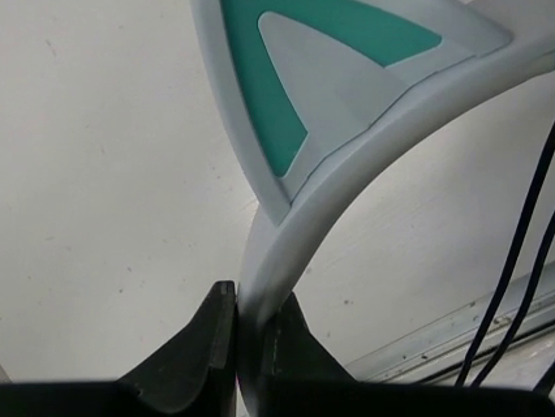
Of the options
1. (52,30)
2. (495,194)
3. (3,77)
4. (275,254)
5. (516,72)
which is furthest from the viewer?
(3,77)

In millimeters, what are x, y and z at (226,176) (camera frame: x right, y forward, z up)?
(-42, 420, 25)

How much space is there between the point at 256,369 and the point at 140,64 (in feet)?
1.222

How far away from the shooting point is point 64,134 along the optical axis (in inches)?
18.64

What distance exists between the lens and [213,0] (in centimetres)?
7.9

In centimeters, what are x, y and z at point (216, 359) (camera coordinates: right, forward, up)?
(-1.1, 8.8, -2.6)

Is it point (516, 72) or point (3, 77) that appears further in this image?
point (3, 77)

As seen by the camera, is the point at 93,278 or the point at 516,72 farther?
the point at 93,278

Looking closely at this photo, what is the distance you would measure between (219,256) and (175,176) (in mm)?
77

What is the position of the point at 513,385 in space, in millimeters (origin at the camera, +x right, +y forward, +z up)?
(170, 359, -127)

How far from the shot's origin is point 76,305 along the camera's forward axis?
20.01 inches

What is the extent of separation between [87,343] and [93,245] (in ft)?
0.350

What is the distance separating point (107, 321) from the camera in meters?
0.497

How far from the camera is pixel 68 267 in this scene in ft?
1.647

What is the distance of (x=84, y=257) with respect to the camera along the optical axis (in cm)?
49.2

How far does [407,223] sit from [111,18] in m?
0.293

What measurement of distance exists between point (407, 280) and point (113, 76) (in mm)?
295

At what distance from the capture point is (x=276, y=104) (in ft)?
0.295

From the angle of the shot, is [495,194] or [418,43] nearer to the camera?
[418,43]

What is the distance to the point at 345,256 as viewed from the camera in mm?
394

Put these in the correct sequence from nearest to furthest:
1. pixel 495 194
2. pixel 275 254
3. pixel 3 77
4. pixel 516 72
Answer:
pixel 516 72 → pixel 275 254 → pixel 495 194 → pixel 3 77

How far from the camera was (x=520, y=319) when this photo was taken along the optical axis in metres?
0.350

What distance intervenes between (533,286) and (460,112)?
305mm
